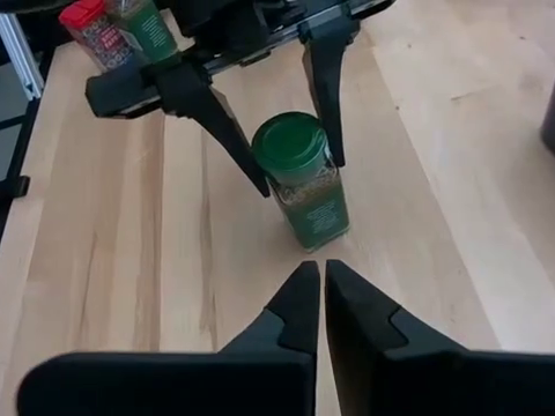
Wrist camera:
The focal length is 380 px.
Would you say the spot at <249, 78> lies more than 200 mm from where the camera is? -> yes
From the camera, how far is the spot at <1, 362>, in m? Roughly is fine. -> It's about 0.32 m away.
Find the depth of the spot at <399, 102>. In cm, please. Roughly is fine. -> Roughly 35 cm from the viewpoint.
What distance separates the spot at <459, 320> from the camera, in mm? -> Around 245 mm.
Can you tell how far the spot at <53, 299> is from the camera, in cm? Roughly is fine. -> Around 33 cm.
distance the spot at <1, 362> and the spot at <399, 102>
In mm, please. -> roughly 417 mm
